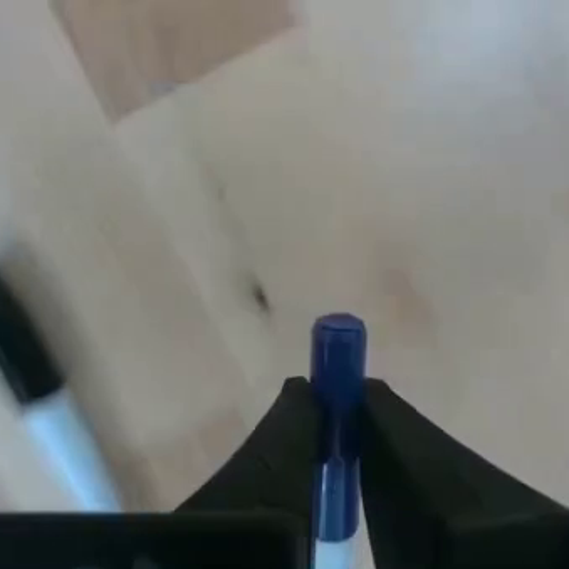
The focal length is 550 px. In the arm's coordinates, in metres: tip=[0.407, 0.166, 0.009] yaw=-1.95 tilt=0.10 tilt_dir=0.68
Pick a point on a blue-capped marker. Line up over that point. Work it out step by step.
Blue-capped marker: pixel (333, 378)
Where the gripper would land: (335, 358)
Error right in the picture ≈ -0.001 m
Error up in the picture ≈ 0.007 m, after correcting for the viewing angle (in raw pixels, the point is below the landing spot)
Picture right, in the arm's axes = (cos(yaw), sin(yaw)) = (cos(-1.95), sin(-1.95)) = (-0.370, -0.929)
Picture up, in the arm's axes = (-sin(yaw), cos(yaw)) = (0.929, -0.370)
Move = error right × picture right + error up × picture up = -0.001 × (-0.370, -0.929) + 0.007 × (0.929, -0.370) = (0.007, -0.002) m
New position = tip + move = (0.407, 0.166) + (0.007, -0.002) = (0.414, 0.164) m
Distance to move = √(0.007² + (-0.002)²) = 0.007 m
Lined up already (within 0.02 m)? 0.007 < 0.02, so yes
